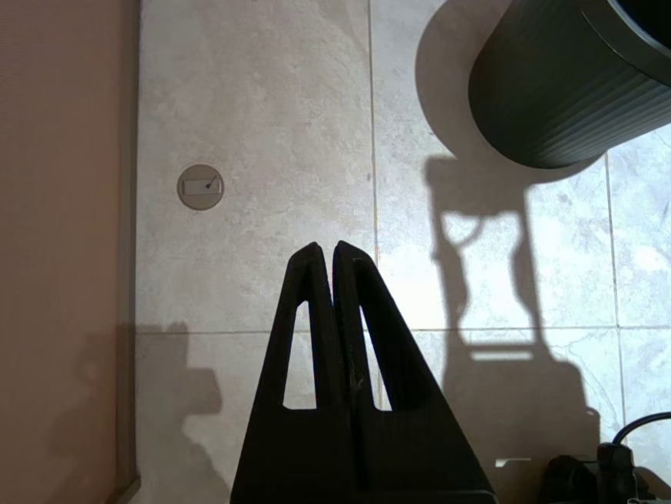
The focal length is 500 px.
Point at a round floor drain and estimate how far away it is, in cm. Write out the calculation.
Location: (199, 183)
Endpoints: (177, 187), (223, 187)
Size in pixels = 223 - 177 = 46 px
True size ~ 5.9 cm
Distance from the camera = focal length * true size / size in pixels = 500 * 5.9 / 46 = 64.1 cm
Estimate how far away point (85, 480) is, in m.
0.49
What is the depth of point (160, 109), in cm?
64.6
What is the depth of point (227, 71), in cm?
65.2
